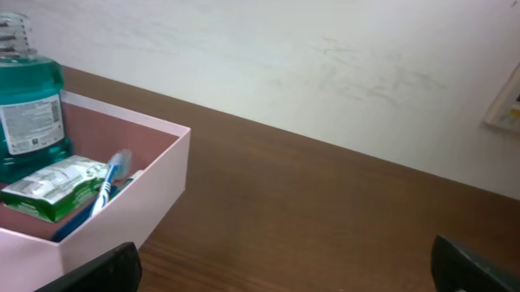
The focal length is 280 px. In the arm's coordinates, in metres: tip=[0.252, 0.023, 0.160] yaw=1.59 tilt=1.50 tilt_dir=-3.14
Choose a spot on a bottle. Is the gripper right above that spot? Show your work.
Bottle: at (35, 143)
Going straight down, the gripper lands: below the image
Error right in the image ~ -0.244 m
Error up in the image ~ 0.208 m
Image right, in the arm's axes = (cos(yaw), sin(yaw)) = (cos(1.59), sin(1.59)) = (-0.019, 1.000)
Image up, in the arm's axes = (-sin(yaw), cos(yaw)) = (-1.000, -0.019)
Move = error right * image right + error up * image up = -0.244 * (-0.019, 1.000) + 0.208 * (-1.000, -0.019) = (-0.203, -0.248) m
Target = tip + move = (0.252, 0.023) + (-0.203, -0.248) = (0.049, -0.225) m
Distance to move = sqrt((-0.203)**2 + (-0.248)**2) = 0.320 m
Lined up (within 0.02 m)? 0.320 >= 0.02, so no
